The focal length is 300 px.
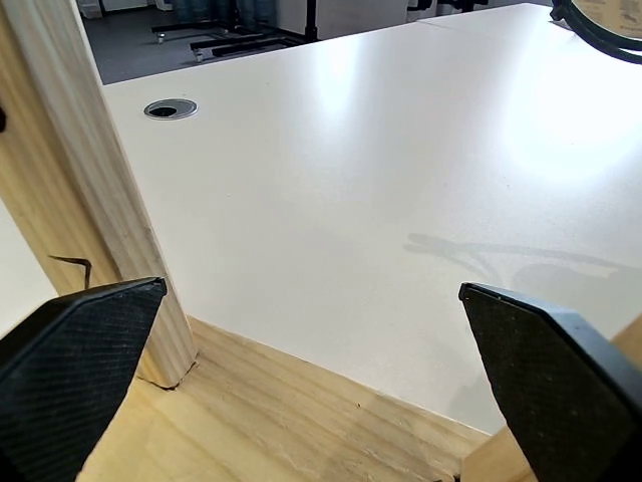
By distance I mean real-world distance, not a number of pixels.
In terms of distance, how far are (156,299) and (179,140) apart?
0.894ft

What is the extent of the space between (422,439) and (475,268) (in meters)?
0.13

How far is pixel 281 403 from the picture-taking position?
136 mm

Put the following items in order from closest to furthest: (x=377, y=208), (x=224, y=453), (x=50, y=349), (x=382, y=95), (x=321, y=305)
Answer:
1. (x=50, y=349)
2. (x=224, y=453)
3. (x=321, y=305)
4. (x=377, y=208)
5. (x=382, y=95)

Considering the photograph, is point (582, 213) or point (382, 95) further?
point (382, 95)

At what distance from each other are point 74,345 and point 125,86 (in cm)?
44.8

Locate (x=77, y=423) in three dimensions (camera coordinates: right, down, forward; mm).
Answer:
(-52, 34, 65)

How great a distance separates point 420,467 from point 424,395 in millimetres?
32

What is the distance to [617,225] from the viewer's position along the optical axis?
0.818ft

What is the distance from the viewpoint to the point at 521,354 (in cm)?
6.9

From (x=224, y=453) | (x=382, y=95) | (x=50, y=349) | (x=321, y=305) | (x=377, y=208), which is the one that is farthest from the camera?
(x=382, y=95)

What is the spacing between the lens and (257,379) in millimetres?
143

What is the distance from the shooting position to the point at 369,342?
0.17 metres

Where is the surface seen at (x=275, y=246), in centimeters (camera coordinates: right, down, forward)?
(-3.3, -1.2, 21.7)

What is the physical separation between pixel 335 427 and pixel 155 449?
2.83 inches

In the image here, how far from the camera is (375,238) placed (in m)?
0.23

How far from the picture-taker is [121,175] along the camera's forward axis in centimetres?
10.3

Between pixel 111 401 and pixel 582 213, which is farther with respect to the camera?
pixel 582 213

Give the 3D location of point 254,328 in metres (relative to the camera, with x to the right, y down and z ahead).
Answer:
(-0.036, 0.036, 0.165)

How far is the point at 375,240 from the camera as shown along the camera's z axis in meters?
0.23

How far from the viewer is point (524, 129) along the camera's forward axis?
36.2 centimetres

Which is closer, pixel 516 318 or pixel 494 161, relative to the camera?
pixel 516 318

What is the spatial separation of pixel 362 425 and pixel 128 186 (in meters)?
0.13
